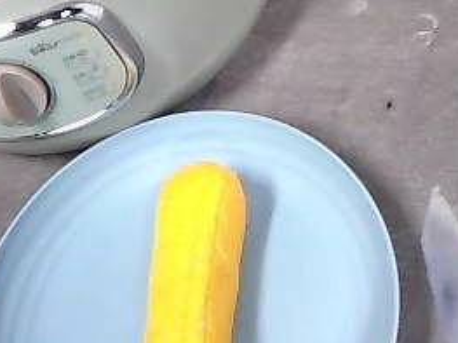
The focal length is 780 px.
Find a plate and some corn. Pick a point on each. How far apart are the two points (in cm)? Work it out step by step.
Plate: at (60, 309), depth ≈ 38.9 cm
Corn: at (202, 204), depth ≈ 35.7 cm
Difference across the image ≈ 8.9 cm
Depth difference = 38.9 − 35.7 = 3.2 cm
Distance = √(difference across the image² + depth difference²) = √(8.9² + 3.2²) = 9.5 cm
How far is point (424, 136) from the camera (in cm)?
38.3
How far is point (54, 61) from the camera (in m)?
0.374
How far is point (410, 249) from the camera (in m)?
0.350
